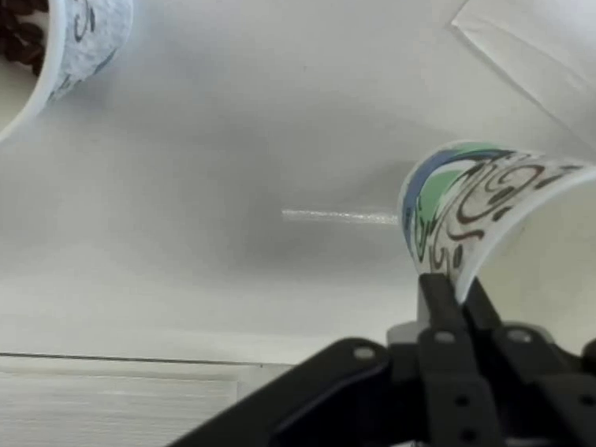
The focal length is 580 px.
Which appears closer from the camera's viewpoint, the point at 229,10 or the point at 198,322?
the point at 229,10

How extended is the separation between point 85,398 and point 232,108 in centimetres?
15.5

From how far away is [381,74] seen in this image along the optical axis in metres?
0.258

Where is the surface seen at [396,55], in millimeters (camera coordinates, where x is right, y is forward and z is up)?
(44, 255, 74)

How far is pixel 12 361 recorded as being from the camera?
30.9cm

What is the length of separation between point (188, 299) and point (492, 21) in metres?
0.195

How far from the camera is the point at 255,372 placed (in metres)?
0.308

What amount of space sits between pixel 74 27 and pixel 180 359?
19.0 centimetres

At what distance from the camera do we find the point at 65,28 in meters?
0.154

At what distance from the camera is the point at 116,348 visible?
12.13 inches

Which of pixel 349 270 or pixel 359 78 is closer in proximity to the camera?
pixel 359 78

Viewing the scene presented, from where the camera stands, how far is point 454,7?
248mm

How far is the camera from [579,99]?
259 mm

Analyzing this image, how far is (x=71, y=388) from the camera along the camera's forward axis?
29.2cm

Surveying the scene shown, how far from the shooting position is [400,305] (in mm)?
297

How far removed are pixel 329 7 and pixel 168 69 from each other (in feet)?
0.246

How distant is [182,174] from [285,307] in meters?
0.084

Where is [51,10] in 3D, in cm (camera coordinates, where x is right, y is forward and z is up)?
(-5.9, 14.6, 5.1)

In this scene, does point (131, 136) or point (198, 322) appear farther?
point (198, 322)

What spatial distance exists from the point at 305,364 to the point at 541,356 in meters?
0.049

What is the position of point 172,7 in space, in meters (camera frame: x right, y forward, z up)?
(-0.052, 0.252, 0.091)
